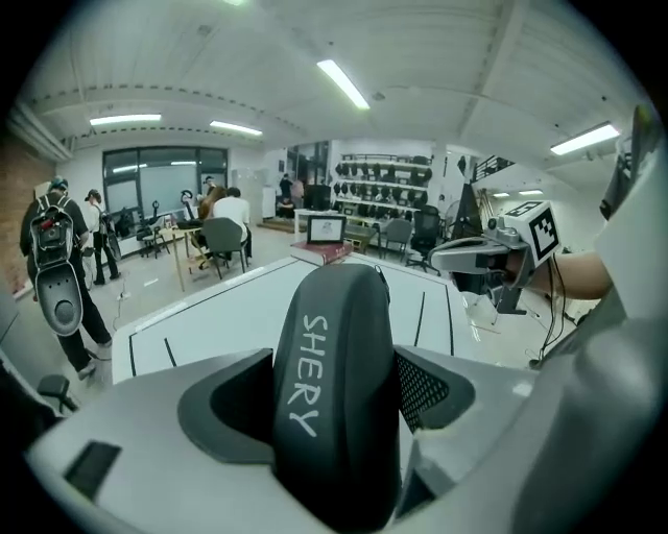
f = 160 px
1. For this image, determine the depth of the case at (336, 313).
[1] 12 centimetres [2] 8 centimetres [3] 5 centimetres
[2]
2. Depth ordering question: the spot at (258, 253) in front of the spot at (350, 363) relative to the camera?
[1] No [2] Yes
[1]
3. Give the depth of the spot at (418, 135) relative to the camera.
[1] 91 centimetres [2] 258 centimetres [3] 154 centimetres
[2]
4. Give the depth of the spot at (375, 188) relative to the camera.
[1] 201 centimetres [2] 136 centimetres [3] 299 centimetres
[3]
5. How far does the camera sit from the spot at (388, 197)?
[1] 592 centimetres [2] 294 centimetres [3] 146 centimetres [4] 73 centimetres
[2]
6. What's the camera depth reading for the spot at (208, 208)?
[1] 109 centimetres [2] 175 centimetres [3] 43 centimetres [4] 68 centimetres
[2]
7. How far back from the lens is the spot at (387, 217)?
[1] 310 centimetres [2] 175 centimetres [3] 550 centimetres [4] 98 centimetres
[1]
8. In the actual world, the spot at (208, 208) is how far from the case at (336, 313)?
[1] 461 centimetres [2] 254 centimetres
[2]
